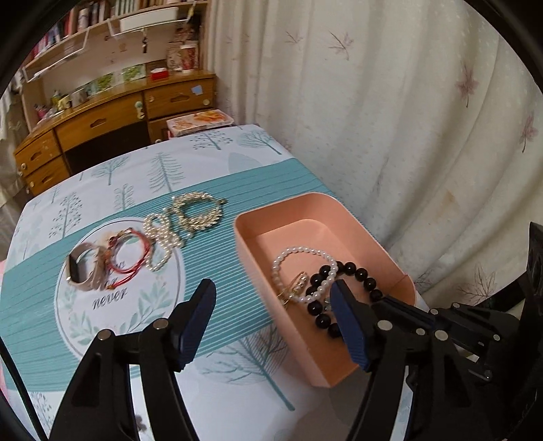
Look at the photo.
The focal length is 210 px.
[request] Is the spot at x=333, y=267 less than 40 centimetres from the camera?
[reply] Yes.
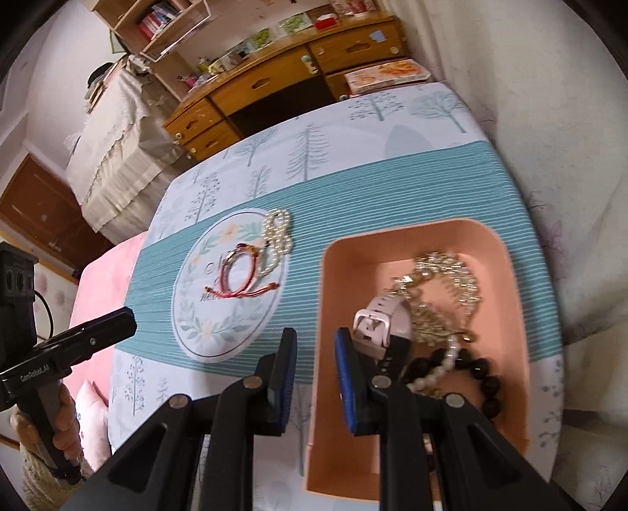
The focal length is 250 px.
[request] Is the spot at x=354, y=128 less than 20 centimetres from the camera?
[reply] No.
